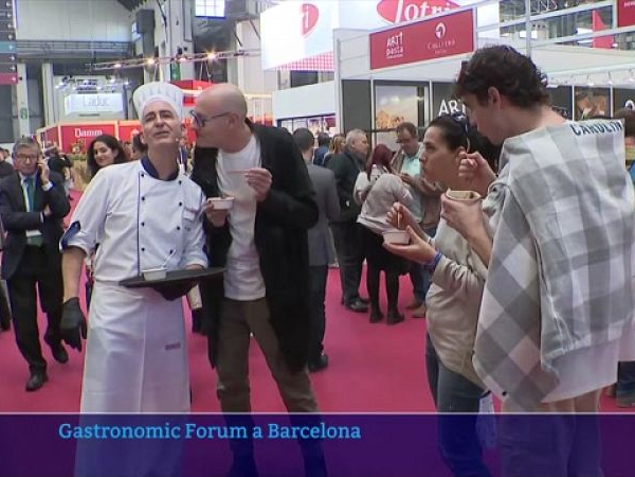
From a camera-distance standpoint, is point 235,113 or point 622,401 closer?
point 235,113

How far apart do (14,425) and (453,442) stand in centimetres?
254

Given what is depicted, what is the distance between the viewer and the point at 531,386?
141 centimetres

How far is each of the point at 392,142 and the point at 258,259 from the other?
26.6 ft

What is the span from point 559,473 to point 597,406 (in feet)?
0.67

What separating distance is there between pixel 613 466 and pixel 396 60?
5.91m

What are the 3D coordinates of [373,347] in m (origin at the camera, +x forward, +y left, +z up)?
(5.03, -0.39, -0.76)

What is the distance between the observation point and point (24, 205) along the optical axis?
4.37 metres

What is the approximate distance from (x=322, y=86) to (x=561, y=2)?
10211 mm

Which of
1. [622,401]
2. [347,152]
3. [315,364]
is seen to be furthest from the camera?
[347,152]

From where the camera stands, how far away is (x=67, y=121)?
23576mm

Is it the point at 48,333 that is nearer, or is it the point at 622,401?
the point at 622,401

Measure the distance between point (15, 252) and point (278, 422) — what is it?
6.70ft

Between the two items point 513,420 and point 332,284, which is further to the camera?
point 332,284

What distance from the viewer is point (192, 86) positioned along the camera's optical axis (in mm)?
16024

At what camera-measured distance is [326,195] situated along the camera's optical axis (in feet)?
16.4

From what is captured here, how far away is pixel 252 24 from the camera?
834 inches

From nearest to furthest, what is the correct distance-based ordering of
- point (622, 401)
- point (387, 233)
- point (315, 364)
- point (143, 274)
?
point (387, 233) < point (143, 274) < point (622, 401) < point (315, 364)

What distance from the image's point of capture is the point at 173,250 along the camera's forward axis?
2.39 metres

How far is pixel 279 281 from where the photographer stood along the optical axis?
8.33 ft

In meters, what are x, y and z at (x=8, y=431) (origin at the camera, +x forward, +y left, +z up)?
(3.57, 1.49, -0.93)

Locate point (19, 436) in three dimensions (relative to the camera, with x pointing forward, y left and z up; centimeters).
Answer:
(349, 141, -93)

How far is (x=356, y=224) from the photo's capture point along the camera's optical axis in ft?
20.2
